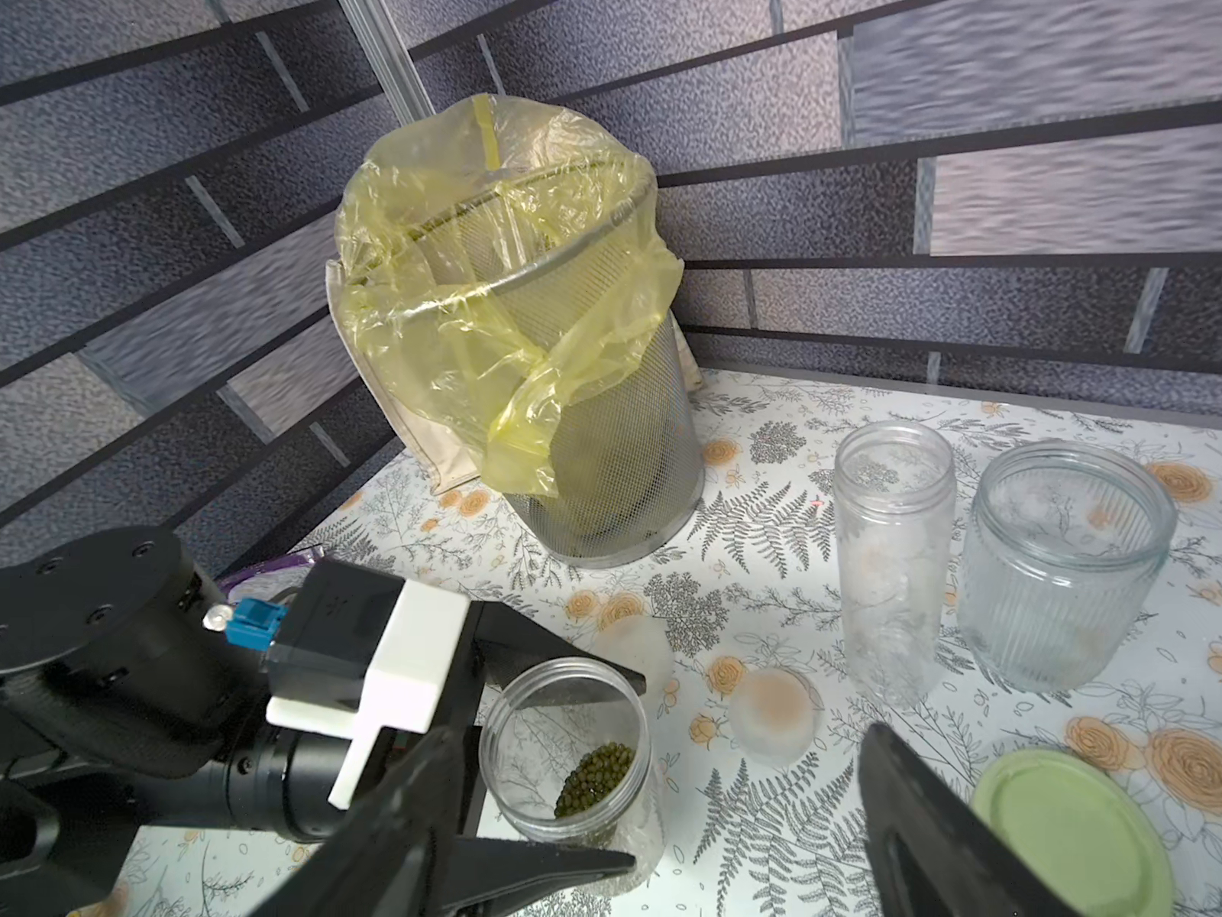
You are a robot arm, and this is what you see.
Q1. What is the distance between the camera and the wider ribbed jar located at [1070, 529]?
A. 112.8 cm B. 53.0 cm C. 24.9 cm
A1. C.

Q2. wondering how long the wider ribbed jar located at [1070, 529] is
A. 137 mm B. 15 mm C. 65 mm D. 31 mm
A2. A.

